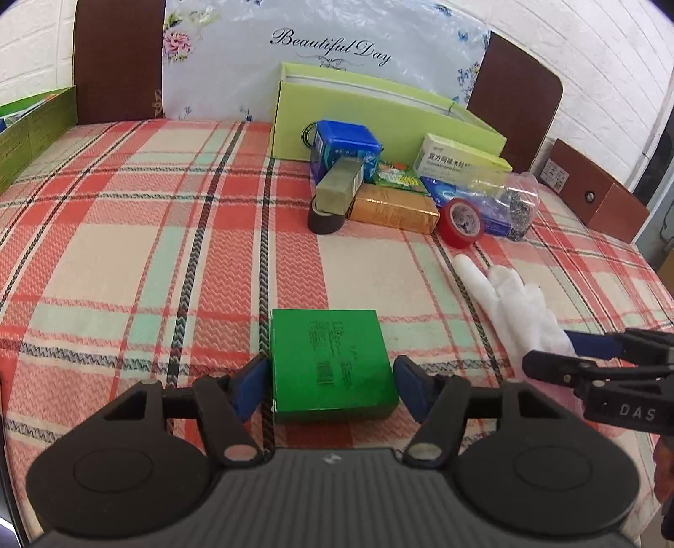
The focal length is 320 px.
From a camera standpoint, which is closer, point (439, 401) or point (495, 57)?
point (439, 401)

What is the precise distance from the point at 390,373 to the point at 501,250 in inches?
9.59

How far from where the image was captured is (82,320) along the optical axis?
0.489 feet

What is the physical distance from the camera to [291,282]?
212mm

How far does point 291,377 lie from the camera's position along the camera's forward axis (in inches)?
5.31

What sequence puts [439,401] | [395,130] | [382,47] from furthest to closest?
[382,47]
[395,130]
[439,401]

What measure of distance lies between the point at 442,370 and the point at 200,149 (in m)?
0.332

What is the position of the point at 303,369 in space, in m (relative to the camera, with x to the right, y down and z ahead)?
(-0.013, 0.038, 0.139)

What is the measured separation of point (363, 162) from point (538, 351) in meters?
0.208

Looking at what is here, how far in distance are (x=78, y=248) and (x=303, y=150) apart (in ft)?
0.802

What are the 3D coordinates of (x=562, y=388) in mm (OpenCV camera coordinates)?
(153, 68, 158)

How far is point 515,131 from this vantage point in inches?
18.72

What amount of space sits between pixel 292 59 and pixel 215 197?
26.7cm

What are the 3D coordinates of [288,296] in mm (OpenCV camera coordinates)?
(-28, 7, 204)

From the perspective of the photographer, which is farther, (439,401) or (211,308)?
(211,308)

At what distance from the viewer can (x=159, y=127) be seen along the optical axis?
13.64 inches

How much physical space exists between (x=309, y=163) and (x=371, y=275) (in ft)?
0.538

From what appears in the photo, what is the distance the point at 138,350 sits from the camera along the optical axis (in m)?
0.150

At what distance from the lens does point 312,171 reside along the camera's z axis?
1.019ft

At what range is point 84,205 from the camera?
8.39 inches

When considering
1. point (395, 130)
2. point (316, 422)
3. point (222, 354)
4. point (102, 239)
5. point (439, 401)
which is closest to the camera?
point (439, 401)

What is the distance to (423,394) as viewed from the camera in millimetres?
100
